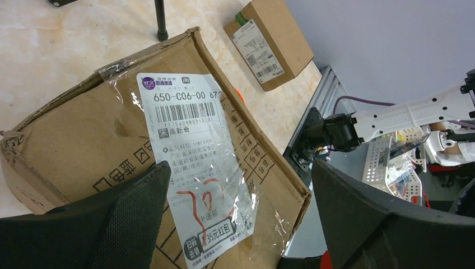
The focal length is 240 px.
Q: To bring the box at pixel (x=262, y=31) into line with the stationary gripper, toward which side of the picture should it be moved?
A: left
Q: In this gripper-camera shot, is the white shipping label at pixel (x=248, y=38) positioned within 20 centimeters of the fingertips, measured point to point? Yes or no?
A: No
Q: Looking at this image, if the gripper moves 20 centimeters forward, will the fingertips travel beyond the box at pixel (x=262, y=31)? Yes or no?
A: No
